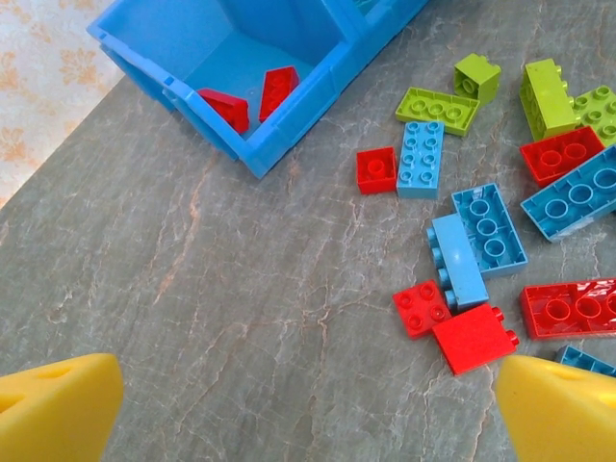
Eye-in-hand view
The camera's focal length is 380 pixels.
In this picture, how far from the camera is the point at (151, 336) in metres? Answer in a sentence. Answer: The range from the camera to the point at (151, 336) is 0.346 m.
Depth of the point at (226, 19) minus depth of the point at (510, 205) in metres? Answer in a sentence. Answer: Depth-wise, the point at (226, 19) exceeds the point at (510, 205) by 0.188 m.
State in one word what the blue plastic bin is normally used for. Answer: Storage
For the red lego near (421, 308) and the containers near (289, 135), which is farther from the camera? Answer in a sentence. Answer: For the red lego near (421, 308) versus the containers near (289, 135), the deeper object is the containers.
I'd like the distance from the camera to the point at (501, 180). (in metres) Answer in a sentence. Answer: In this image, the depth of the point at (501, 180) is roughly 0.297 m.
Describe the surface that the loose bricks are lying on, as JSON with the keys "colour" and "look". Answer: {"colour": "grey", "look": "stone-like"}
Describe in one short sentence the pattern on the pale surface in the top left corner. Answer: It has a faint orange floral pattern on a pale background.
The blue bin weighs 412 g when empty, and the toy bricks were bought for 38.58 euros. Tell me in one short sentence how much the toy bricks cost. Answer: The toy bricks cost 38.58 euros.
